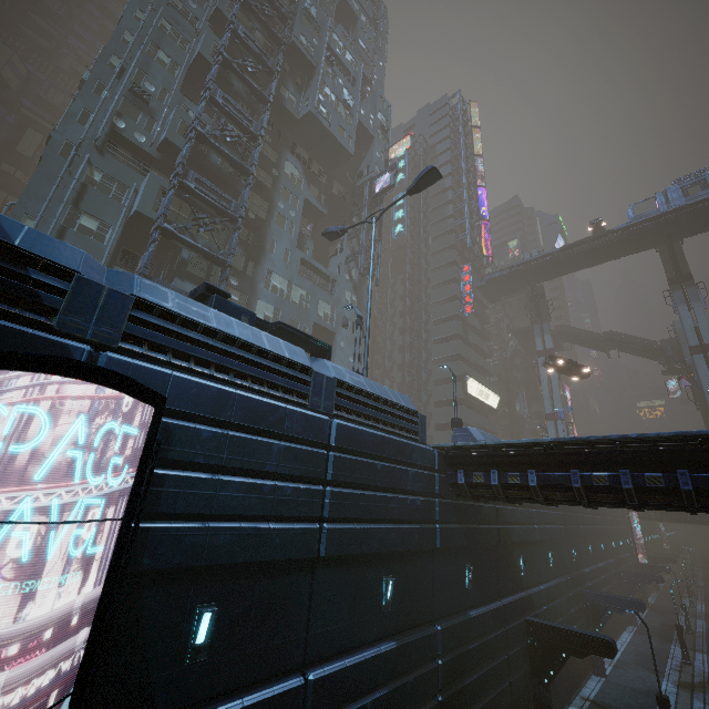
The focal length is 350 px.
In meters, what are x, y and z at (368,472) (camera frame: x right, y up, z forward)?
(0.43, -3.69, 11.10)

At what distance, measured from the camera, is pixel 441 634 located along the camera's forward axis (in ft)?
40.1

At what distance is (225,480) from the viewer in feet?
25.0

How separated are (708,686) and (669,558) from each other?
142 ft

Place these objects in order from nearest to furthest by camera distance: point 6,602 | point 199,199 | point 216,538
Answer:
point 6,602
point 216,538
point 199,199

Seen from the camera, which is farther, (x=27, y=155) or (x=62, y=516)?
(x=27, y=155)

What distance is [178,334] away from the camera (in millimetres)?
7965

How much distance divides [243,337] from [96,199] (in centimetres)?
1787

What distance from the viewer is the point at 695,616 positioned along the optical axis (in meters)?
41.8

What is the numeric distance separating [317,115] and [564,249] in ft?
114

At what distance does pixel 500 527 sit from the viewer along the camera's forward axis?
57.7 feet

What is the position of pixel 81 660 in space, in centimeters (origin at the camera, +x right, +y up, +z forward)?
(-389, -437, 505)

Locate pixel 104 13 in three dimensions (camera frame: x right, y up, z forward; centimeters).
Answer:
(-4177, 5697, 5928)

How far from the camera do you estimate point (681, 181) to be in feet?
137

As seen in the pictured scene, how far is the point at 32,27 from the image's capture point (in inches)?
2008

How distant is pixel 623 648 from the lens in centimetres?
2944

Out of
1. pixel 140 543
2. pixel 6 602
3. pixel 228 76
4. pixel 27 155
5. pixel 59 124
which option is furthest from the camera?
pixel 27 155

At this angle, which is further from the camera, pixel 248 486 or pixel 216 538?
pixel 248 486

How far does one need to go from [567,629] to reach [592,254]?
44121mm

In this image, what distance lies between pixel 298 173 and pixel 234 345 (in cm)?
3019

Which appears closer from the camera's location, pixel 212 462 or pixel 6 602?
pixel 6 602

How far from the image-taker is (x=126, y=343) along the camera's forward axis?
23.2ft

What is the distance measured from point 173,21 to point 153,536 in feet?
118
